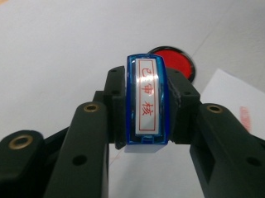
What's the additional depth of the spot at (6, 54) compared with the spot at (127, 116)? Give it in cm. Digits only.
15.1

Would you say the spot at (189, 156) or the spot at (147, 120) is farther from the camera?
spot at (189, 156)

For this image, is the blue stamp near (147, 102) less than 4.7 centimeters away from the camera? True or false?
false

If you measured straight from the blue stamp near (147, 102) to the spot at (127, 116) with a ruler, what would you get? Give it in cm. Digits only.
1.2

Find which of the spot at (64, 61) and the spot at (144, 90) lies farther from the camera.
spot at (64, 61)

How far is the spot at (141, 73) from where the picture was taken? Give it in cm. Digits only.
8.9

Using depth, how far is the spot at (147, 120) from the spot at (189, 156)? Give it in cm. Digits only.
12.5

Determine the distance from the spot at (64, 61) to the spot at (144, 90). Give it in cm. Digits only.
18.6

